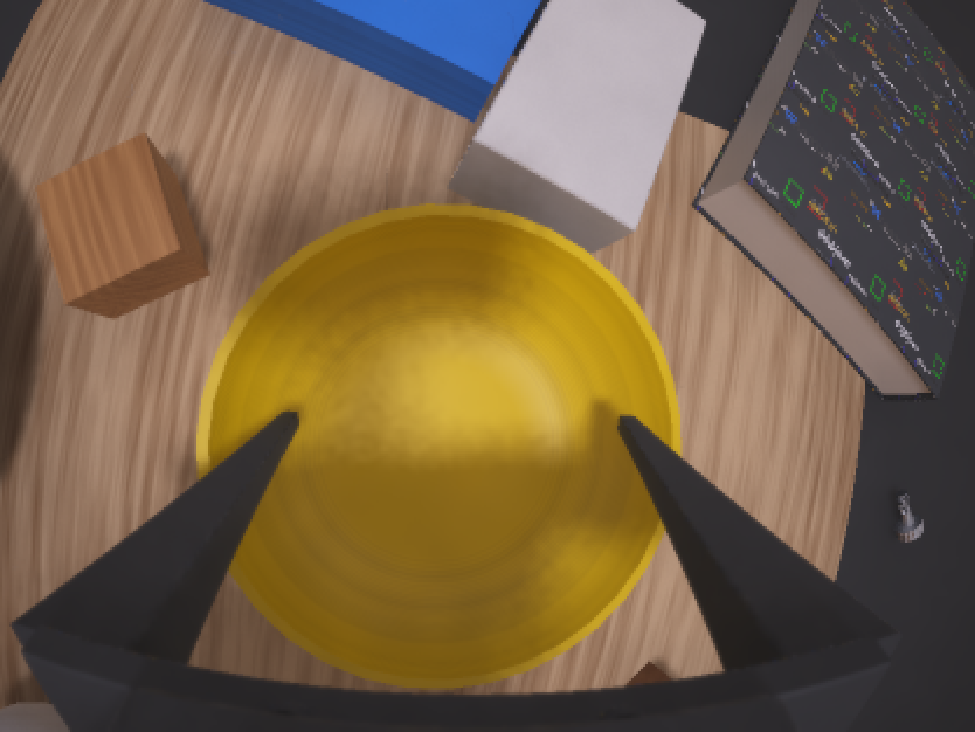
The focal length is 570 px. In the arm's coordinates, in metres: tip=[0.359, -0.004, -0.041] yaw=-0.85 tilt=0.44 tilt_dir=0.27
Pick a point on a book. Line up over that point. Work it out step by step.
Book: pixel (859, 176)
Going straight down, the gripper lands at: (442, 418)
Error right in the image ≈ 0.152 m
Error up in the image ≈ 0.085 m
Image right, in the arm's axes = (cos(yaw), sin(yaw)) = (cos(-0.85), sin(-0.85)) = (0.660, -0.751)
Image up, in the arm's axes = (-sin(yaw), cos(yaw)) = (0.751, 0.660)
Move = error right * image right + error up * image up = 0.152 * (0.660, -0.751) + 0.085 * (0.751, 0.660) = (0.164, -0.058) m
Target = tip + move = (0.359, -0.004) + (0.164, -0.058) = (0.523, -0.062) m
Length of the move = sqrt(0.164^2 + (-0.058)^2) = 0.174 m
Lined up to begin with (within 0.02 m)? 0.174 >= 0.02, so no
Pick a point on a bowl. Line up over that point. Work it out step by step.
Bowl: pixel (443, 445)
Going straight down, the gripper lands at: (442, 418)
Error right in the image ≈ 0.000 m
Error up in the image ≈ -0.008 m
Image right, in the arm's axes = (cos(yaw), sin(yaw)) = (cos(-0.85), sin(-0.85)) = (0.660, -0.751)
Image up, in the arm's axes = (-sin(yaw), cos(yaw)) = (0.751, 0.660)
Move = error right * image right + error up * image up = 0.000 * (0.660, -0.751) + (-0.008) * (0.751, 0.660) = (-0.006, -0.005) m
Target = tip + move = (0.359, -0.004) + (-0.006, -0.005) = (0.353, -0.009) m
Length of the move = sqrt((-0.006)^2 + (-0.005)^2) = 0.008 m
Lined up to begin with (within 0.02 m)? 0.008 < 0.02, so yes
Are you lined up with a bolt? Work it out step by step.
Bolt: pixel (908, 522)
Going straight down, the gripper lands at: (442, 418)
Error right in the image ≈ 0.213 m
Error up in the image ≈ -0.058 m
Image right, in the arm's axes = (cos(yaw), sin(yaw)) = (cos(-0.85), sin(-0.85)) = (0.660, -0.751)
Image up, in the arm's axes = (-sin(yaw), cos(yaw)) = (0.751, 0.660)
Move = error right * image right + error up * image up = 0.213 * (0.660, -0.751) + (-0.058) * (0.751, 0.660) = (0.097, -0.198) m
Target = tip + move = (0.359, -0.004) + (0.097, -0.198) = (0.456, -0.202) m
Length of the move = sqrt(0.097^2 + (-0.198)^2) = 0.220 m
Lined up (within 0.02 m)? 0.220 >= 0.02, so no
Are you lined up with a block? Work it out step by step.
Block: pixel (585, 106)
Going straight down, the gripper lands at: (442, 418)
Error right in the image ≈ 0.031 m
Error up in the image ≈ 0.084 m
Image right, in the arm's axes = (cos(yaw), sin(yaw)) = (cos(-0.85), sin(-0.85)) = (0.660, -0.751)
Image up, in the arm's axes = (-sin(yaw), cos(yaw)) = (0.751, 0.660)
Move = error right * image right + error up * image up = 0.031 * (0.660, -0.751) + 0.084 * (0.751, 0.660) = (0.084, 0.032) m
Target = tip + move = (0.359, -0.004) + (0.084, 0.032) = (0.443, 0.028) m
Length of the move = sqrt(0.084^2 + 0.032^2) = 0.090 m
Lined up (within 0.02 m)? 0.090 >= 0.02, so no
